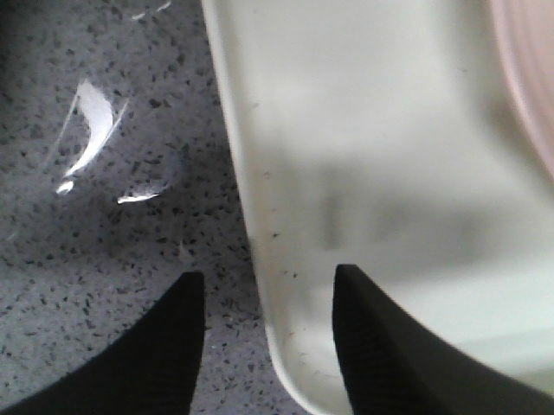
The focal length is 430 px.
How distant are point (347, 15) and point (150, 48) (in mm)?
61

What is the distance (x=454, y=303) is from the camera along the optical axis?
0.485 feet

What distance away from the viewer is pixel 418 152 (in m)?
0.137

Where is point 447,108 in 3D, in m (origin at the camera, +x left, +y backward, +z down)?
(-0.057, -0.134, -0.025)

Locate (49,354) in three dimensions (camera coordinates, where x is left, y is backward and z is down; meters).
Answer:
(0.076, -0.152, 0.058)

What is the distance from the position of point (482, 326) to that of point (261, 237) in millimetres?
84

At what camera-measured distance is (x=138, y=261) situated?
0.475ft

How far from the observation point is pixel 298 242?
0.142 m

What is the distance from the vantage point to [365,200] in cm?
14.0

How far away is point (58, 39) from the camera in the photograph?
0.132m

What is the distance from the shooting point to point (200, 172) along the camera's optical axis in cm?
13.9

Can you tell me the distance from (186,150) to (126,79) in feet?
0.093

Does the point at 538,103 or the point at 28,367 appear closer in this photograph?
the point at 538,103

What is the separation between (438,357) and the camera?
2.95 inches

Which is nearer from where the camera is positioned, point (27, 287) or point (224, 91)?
point (224, 91)

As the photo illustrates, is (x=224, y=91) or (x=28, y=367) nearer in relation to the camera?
(x=224, y=91)

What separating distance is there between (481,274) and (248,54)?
4.18 inches

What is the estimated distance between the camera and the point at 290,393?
154mm

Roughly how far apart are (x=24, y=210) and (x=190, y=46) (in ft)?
0.252

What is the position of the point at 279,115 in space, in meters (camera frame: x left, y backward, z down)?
(-0.004, -0.135, -0.023)

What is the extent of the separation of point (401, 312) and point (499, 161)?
75 millimetres
